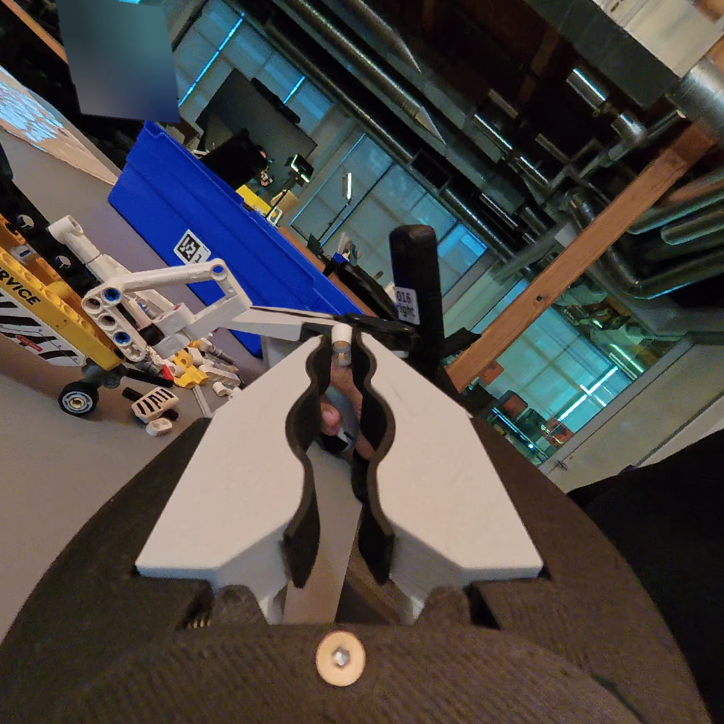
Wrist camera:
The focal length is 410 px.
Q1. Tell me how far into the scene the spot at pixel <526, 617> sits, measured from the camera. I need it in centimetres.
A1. Approximately 5.8 cm.

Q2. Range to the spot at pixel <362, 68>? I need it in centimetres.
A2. Approximately 508.6 cm.

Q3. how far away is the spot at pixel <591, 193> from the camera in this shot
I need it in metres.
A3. Approximately 3.829 m.

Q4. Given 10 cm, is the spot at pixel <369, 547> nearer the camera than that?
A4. Yes.

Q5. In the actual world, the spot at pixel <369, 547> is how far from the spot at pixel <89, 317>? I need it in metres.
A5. Approximately 0.145 m.

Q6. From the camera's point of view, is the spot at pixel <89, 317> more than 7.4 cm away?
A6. Yes.

